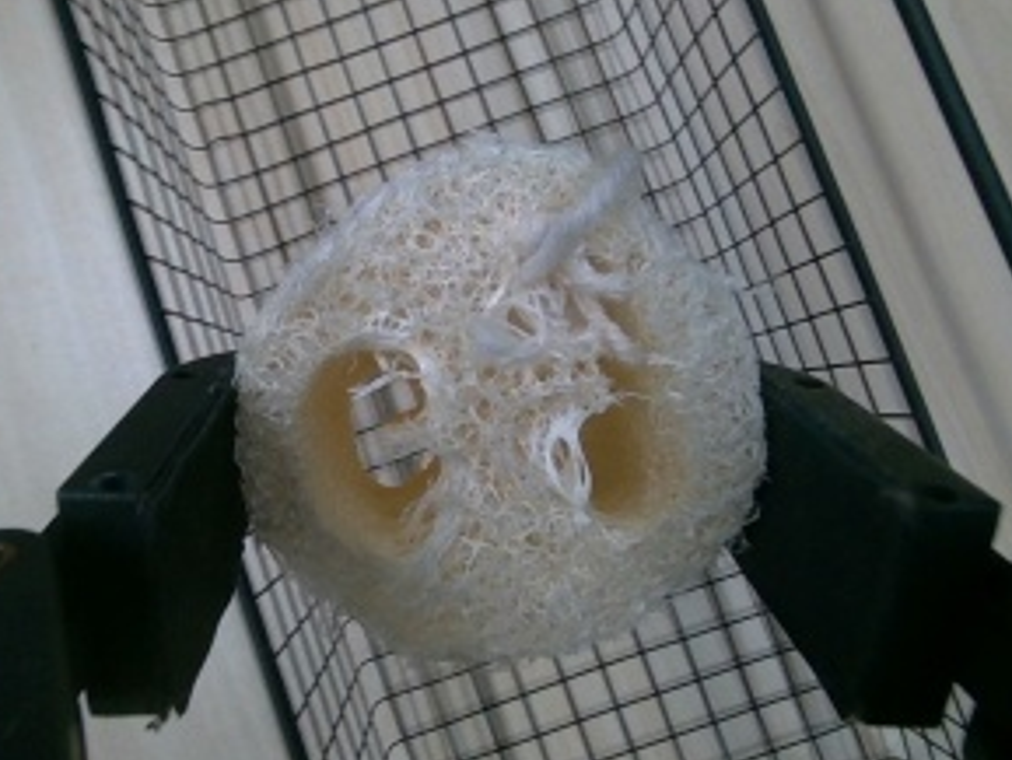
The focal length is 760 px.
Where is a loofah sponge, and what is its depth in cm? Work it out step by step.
Pixel: (506, 439)
Endpoints: (286, 562), (703, 266)
Span in the image = √((703 - 286)² + (562 - 266)²) = 511 px
Real span ≈ 5.2 cm
Distance from the camera = focal length × real span / span in the image = 760 × 5.2 / 511 = 7.7 cm
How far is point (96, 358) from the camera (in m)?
0.247
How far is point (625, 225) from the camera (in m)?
0.072
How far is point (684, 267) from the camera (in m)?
0.073
